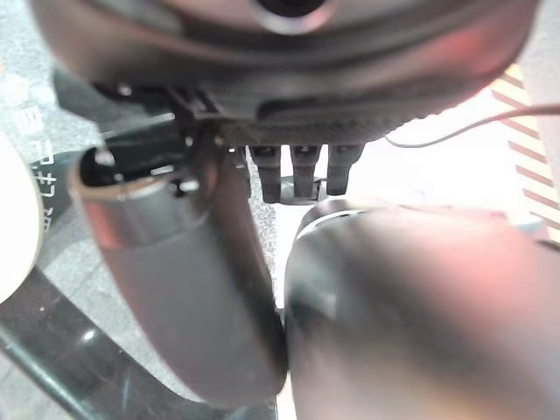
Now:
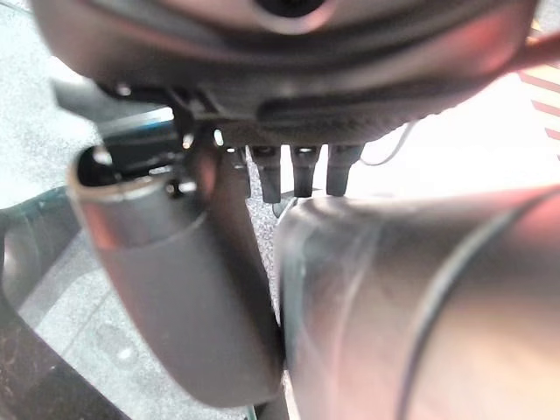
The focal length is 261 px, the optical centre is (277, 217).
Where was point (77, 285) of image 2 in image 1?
[70, 252]
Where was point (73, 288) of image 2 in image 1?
[66, 254]
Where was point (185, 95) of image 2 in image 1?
on the gripper
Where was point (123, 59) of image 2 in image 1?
on the gripper
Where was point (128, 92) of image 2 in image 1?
on the gripper
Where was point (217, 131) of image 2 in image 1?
on the gripper
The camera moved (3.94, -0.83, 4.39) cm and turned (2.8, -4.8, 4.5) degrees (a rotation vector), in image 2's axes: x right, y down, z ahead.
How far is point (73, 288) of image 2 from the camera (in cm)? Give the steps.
Same point in image 1: (66, 254)
Lens distortion: small
With the camera's turn undone = (66, 254) rotated by (-2.8, 4.8, -4.5) degrees = (102, 279)
Parallax in x = 102 - 73 = 29 px
Pixels from centre = 102 - 277 = -175 px
Depth = (focal length * move right - pixels from centre * move ahead) / parallax = (261 * 3.94 - (-175) * 4.39) / 29 = (1028.34 - (-768.25)) / 29 = 1796.59 / 29 = 62.0 cm
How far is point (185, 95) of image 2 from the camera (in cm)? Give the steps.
Same point in image 1: it moves with the camera, so can't triangulate
Depth by eye ~ 5.1 cm
